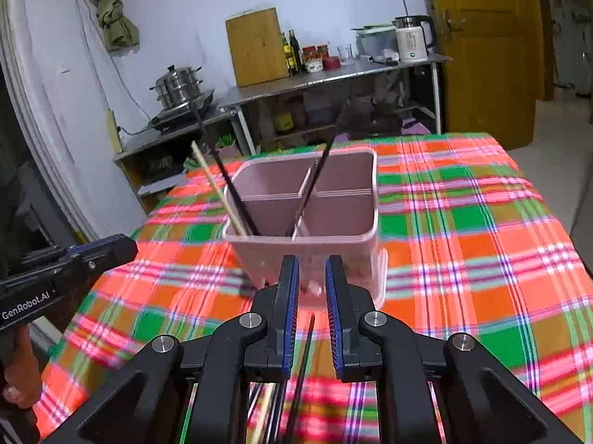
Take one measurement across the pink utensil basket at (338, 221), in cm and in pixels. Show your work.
Actual size ≈ 16.8 cm
Edge pixels: (295, 154), (310, 308)
Size in pixels = √((310 − 295)² + (308 − 154)²) = 155 px
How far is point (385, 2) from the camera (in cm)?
143.4
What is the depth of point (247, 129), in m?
1.36
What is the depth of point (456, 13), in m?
1.18
